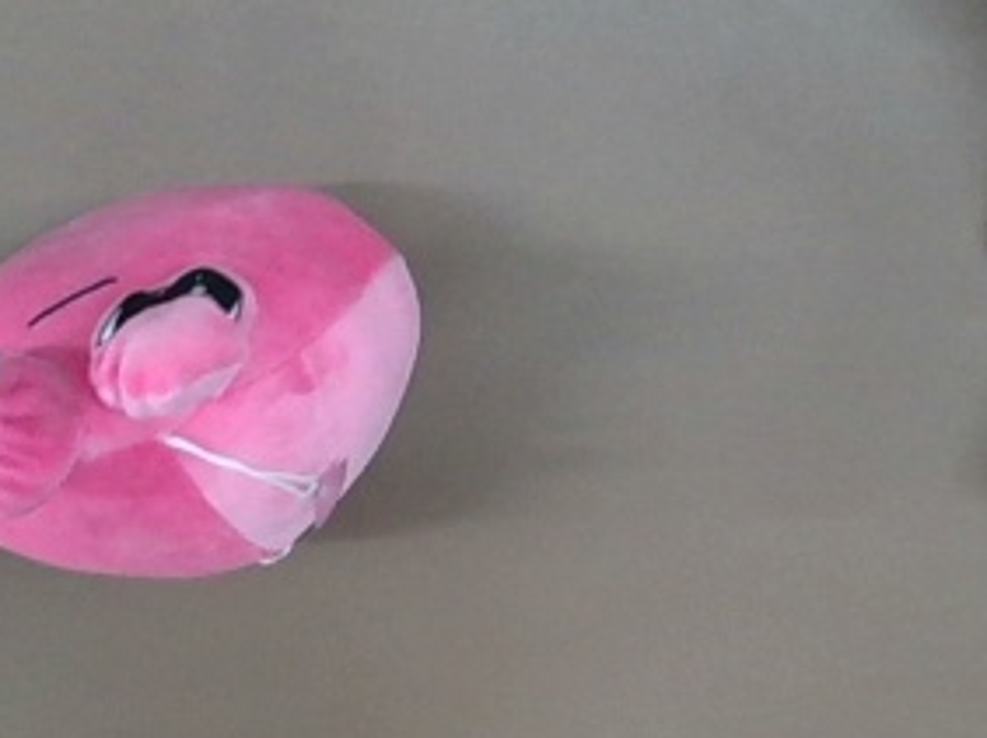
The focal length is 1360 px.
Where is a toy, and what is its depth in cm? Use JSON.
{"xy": [173, 379], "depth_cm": 39.4}
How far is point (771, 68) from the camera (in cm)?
56.0
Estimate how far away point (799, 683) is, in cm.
62.7
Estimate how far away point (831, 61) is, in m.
0.559
